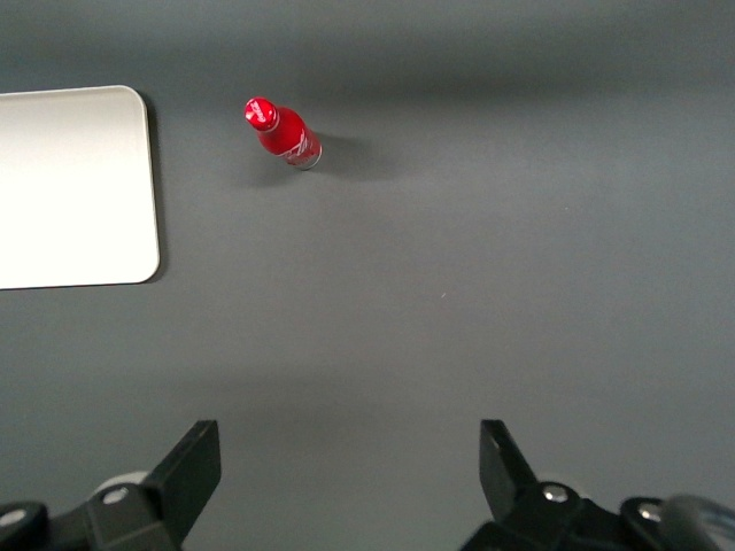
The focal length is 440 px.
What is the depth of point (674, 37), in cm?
55.5
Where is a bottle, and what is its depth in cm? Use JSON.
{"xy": [283, 133], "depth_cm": 44.0}
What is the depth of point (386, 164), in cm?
58.3
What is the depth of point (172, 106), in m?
0.591
